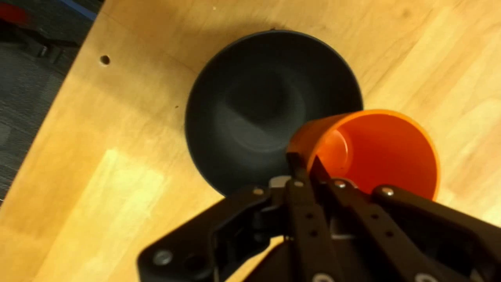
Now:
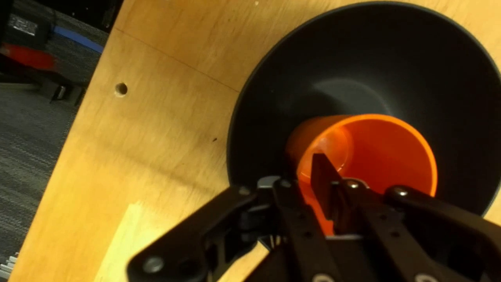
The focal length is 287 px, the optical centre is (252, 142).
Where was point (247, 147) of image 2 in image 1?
[199, 116]
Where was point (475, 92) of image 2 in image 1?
[346, 94]
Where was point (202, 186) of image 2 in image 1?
[165, 141]
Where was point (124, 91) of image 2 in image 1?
[107, 62]
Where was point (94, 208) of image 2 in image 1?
[78, 151]
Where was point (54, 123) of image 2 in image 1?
[7, 67]
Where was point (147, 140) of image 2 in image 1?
[124, 102]
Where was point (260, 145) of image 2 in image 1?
[209, 114]
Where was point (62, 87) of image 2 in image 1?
[45, 47]
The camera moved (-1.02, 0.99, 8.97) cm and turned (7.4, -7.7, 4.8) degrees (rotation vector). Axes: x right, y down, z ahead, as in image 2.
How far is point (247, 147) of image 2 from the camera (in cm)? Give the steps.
Match in image 1: (199, 116)
Lens distortion: small
Corrected for the turn = (199, 116) rotated by (-7.4, 7.7, -4.8) degrees = (238, 156)
Shift in x = 238 - 247 = -9 px, too small to triangulate
Depth ~ 19.2 cm
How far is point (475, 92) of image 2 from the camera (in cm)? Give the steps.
Match in image 1: (346, 94)
Lens distortion: small
Corrected for the turn = (346, 94) rotated by (-7.4, 7.7, -4.8) degrees = (386, 120)
Shift in x = 386 - 475 = -89 px
Pixels from centre = 386 - 252 = 134 px
Depth = (focal length * move right - pixels from centre * move ahead) / shift = (287 * (-1.02) - 134 * 8.97) / (-89) = (-292.74 - 1201.98) / (-89) = -1494.72 / (-89) = 16.8 cm
